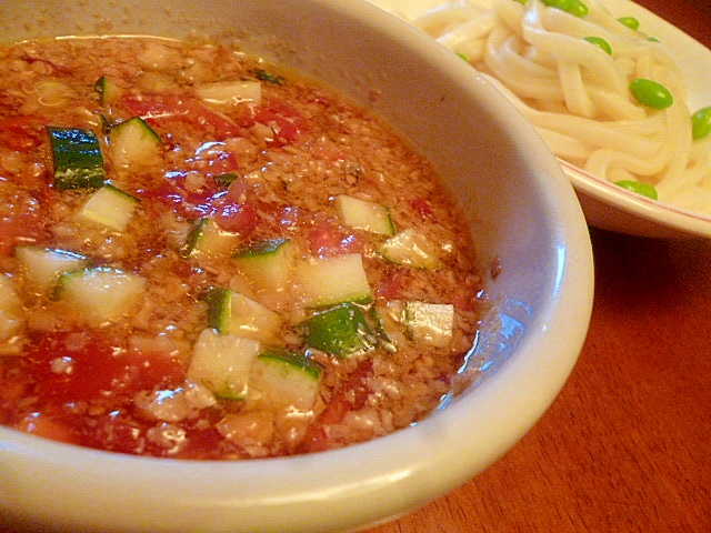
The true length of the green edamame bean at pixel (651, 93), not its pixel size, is 1.4 cm.
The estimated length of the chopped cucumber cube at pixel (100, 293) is 1.4 cm.
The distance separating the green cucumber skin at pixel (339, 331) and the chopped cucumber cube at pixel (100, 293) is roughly 3.8 cm.
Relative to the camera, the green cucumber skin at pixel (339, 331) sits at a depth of 16.7 cm.
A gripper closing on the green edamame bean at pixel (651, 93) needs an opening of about 0.7 cm.
